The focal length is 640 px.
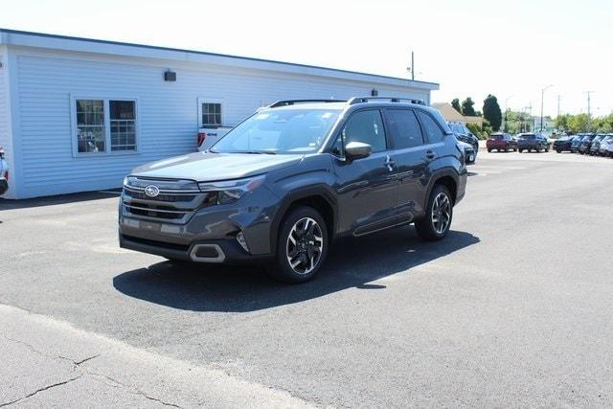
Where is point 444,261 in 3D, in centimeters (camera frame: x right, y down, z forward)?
(163, 66, 757)

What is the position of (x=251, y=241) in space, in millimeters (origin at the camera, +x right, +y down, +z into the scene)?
(-500, 339, 5848)

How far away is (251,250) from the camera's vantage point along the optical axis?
5.86 meters

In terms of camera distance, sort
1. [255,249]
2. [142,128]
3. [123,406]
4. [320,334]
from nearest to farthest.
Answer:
[123,406]
[320,334]
[255,249]
[142,128]

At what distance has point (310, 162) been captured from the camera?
21.2 feet

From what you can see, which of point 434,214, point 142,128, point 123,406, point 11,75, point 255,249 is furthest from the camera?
point 142,128

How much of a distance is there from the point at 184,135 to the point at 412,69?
5172cm

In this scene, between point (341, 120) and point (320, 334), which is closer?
point (320, 334)

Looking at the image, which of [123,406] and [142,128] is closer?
[123,406]

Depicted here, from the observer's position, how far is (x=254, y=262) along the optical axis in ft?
19.5

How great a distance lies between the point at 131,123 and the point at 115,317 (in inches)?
528

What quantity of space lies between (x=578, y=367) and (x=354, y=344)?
1.51 metres

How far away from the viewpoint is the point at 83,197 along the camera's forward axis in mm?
15070

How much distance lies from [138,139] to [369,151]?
41.0 ft

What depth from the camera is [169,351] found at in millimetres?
4570

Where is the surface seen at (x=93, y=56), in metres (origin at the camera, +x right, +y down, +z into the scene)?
(-5.51, -3.84, 16.66)

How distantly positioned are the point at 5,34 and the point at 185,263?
10.00 meters

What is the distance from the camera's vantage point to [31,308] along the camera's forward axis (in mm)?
5578

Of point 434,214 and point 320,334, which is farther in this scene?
point 434,214

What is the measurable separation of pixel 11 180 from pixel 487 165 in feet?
66.7

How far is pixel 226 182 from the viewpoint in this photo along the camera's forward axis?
19.2ft

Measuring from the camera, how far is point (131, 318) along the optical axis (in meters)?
5.29

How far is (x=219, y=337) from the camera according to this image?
15.9 ft
